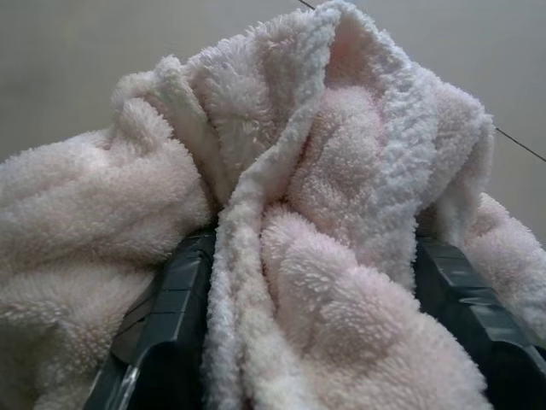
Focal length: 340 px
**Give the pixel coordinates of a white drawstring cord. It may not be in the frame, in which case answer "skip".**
skip

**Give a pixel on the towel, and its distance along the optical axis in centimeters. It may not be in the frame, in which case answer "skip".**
(323,196), 7.0 cm

